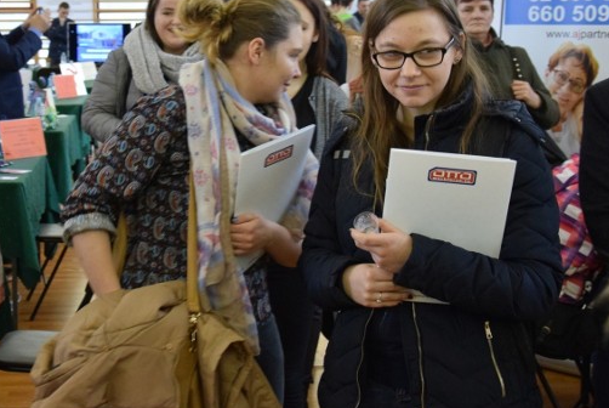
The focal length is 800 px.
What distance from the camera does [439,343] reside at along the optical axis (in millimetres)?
1341

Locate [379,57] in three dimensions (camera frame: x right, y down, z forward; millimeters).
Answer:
(130, -256, 1399)

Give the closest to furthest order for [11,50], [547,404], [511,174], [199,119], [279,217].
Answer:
[511,174] → [199,119] → [279,217] → [547,404] → [11,50]

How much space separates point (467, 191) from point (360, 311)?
291mm

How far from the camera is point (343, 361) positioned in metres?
1.43

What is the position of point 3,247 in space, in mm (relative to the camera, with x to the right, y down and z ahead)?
(-1420, 207, 3667)

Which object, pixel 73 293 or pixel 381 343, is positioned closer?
pixel 381 343

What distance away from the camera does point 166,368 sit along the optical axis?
147 cm

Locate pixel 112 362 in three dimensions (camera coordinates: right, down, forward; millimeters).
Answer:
(-352, 290, 1455)

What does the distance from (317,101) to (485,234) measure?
111cm

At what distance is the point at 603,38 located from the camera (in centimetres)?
377

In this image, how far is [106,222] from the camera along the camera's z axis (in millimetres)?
1585

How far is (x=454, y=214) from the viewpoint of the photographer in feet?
4.38

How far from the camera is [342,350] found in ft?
4.73

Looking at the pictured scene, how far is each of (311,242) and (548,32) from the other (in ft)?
9.37

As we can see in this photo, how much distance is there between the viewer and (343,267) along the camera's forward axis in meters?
1.44

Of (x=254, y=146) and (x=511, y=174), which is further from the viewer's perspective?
(x=254, y=146)

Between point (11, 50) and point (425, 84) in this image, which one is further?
point (11, 50)

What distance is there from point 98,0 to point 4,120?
987 cm

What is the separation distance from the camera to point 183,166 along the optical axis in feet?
5.23

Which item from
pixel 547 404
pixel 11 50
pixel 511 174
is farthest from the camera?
pixel 11 50

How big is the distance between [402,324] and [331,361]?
0.17m

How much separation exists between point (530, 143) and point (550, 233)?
6.0 inches
